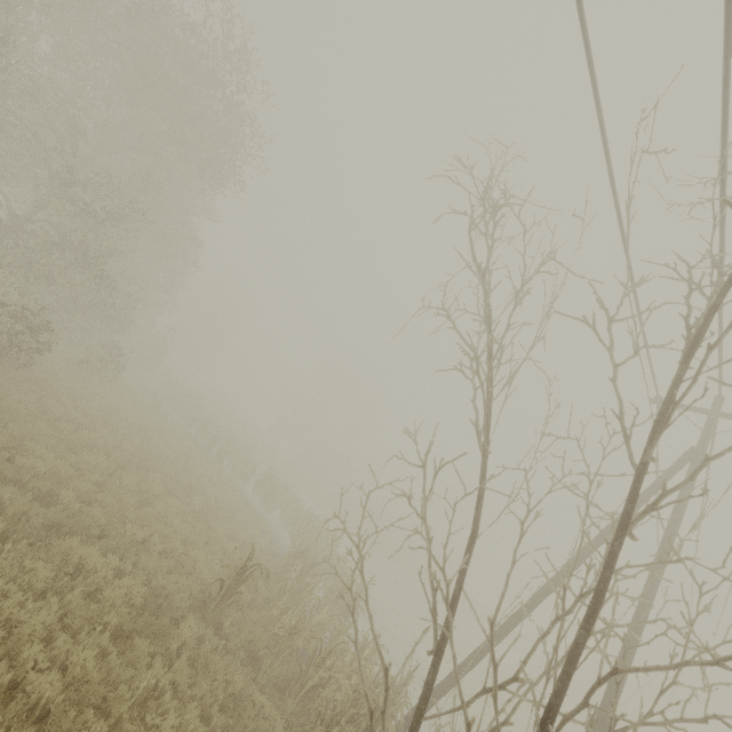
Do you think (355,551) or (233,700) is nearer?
(233,700)

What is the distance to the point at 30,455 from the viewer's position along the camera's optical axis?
329 inches

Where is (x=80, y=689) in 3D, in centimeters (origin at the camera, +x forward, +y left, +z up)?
(510, 397, -450)

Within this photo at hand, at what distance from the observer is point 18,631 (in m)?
5.10

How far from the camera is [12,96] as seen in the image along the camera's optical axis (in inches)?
577

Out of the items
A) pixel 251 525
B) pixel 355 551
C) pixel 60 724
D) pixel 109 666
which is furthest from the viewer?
pixel 355 551

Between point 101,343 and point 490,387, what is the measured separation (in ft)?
71.4

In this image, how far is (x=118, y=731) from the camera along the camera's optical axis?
17.1ft

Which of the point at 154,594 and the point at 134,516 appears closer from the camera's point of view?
the point at 154,594

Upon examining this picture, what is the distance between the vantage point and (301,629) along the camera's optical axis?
8.27m

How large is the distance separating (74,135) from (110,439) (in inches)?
548

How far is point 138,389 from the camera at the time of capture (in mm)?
24203

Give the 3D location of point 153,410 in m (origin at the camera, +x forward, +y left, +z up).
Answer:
(22.16, 12.84, -2.67)

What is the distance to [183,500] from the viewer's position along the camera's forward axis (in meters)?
13.4

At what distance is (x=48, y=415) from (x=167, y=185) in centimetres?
1641

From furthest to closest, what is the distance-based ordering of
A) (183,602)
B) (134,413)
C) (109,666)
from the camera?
(134,413) → (183,602) → (109,666)

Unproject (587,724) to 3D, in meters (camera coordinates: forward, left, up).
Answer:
(2.86, -1.73, -2.80)

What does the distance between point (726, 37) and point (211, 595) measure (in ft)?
41.1

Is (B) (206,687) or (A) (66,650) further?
(B) (206,687)
